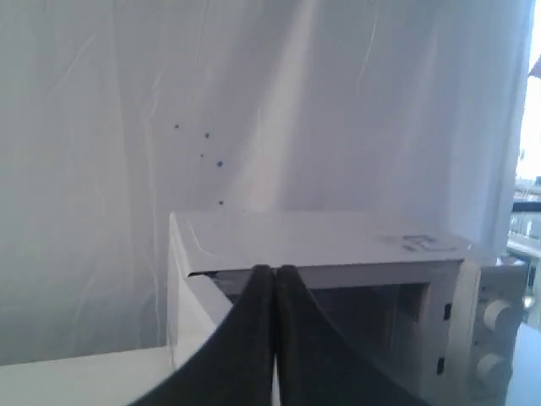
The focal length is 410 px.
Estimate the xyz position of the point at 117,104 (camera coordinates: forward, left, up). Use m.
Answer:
(0.693, 0.250, 0.132)

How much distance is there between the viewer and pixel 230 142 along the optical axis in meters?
0.760

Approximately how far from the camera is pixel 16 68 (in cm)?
64.1

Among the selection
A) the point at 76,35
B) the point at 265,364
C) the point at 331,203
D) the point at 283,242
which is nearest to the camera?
the point at 265,364

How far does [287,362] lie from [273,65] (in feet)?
2.415

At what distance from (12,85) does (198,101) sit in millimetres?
283

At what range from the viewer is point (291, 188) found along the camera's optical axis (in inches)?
31.54

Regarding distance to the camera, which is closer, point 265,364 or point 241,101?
point 265,364

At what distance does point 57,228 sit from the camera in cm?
70.4

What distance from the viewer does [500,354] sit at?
50.9 cm

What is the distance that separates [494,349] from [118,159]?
615 mm

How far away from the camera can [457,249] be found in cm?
54.3

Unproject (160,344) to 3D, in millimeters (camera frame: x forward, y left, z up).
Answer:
(798, 207, -305)

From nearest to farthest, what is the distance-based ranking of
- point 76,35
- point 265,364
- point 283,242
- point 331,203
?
1. point 265,364
2. point 283,242
3. point 76,35
4. point 331,203

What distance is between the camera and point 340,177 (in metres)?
0.829

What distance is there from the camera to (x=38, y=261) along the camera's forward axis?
2.321 ft

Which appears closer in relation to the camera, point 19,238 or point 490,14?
point 19,238

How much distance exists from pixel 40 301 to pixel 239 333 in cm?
76.7

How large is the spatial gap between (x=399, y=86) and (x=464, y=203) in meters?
0.298

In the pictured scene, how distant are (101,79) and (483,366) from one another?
67.6 cm

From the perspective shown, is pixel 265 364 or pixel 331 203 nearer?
pixel 265 364

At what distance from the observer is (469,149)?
887mm

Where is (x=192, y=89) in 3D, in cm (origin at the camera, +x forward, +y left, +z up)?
(72.3, 13.3, 16.5)
